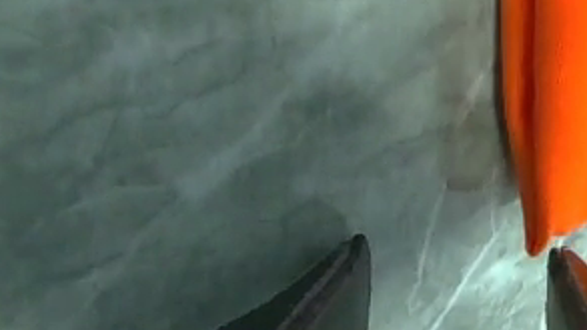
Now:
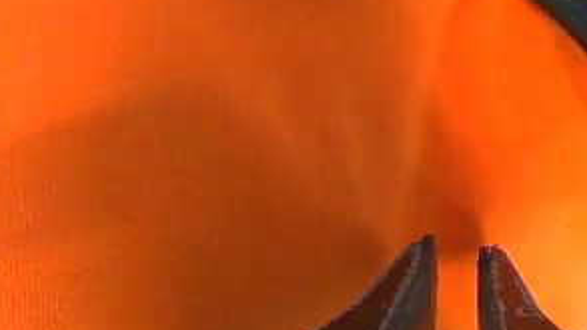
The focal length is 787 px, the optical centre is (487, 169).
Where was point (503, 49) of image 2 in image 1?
out of view
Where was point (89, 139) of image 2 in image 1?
out of view
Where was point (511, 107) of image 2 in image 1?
out of view
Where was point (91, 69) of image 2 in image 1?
out of view
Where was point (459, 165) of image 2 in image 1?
out of view
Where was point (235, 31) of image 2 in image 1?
out of view
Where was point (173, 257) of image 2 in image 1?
out of view
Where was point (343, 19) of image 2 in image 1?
out of view
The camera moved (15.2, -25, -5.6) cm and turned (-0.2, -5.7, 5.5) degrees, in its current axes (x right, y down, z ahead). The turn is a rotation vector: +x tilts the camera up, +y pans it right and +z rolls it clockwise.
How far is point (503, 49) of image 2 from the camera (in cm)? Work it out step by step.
Match in image 1: out of view, so can't triangulate
Depth by eye ≈ 16.1 cm
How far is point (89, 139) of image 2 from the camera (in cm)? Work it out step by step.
Match in image 1: out of view, so can't triangulate
Depth by eye ≈ 11.8 cm
